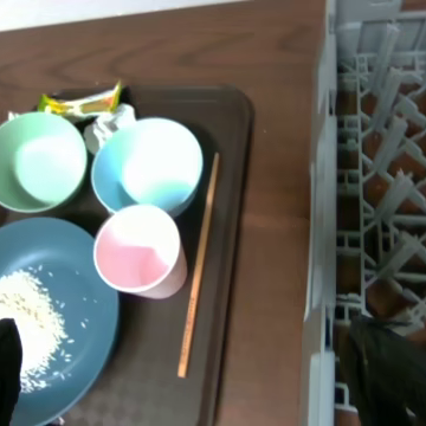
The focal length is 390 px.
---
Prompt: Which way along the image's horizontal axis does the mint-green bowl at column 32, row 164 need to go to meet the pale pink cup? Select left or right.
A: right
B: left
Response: A: right

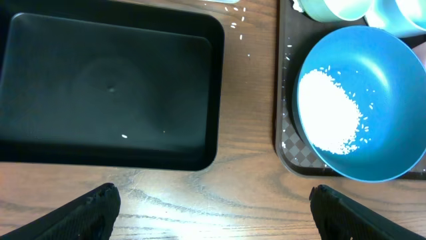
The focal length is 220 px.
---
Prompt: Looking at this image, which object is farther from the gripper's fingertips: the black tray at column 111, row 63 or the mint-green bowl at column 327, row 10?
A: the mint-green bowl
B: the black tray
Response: A: the mint-green bowl

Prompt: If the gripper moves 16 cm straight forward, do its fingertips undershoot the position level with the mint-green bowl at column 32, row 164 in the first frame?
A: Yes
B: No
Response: A: Yes

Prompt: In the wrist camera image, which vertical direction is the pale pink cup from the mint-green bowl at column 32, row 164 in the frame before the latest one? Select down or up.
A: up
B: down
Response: B: down

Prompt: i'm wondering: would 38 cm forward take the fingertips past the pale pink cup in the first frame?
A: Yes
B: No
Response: A: Yes

